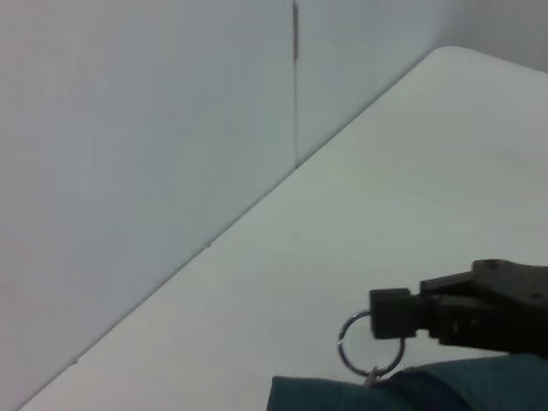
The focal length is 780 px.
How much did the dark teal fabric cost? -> The photo doesn't show a price, so I can't tell what the fabric cost.
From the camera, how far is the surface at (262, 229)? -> I'd estimate 58.2 centimetres.
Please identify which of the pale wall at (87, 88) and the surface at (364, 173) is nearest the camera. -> The closer one is the pale wall at (87, 88).
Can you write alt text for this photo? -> A black gripper reaches in from the right by a metal ring and dark teal fabric, over a plain white surface beside a pale wall.
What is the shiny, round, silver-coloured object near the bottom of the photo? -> It is a metal ring.
